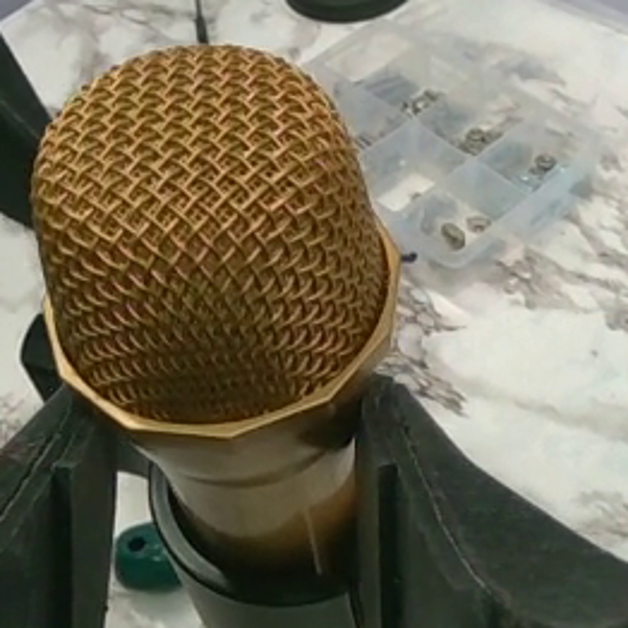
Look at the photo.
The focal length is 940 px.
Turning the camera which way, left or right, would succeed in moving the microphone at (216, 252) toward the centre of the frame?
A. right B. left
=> B. left
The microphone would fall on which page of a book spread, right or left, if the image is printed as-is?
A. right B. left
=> B. left
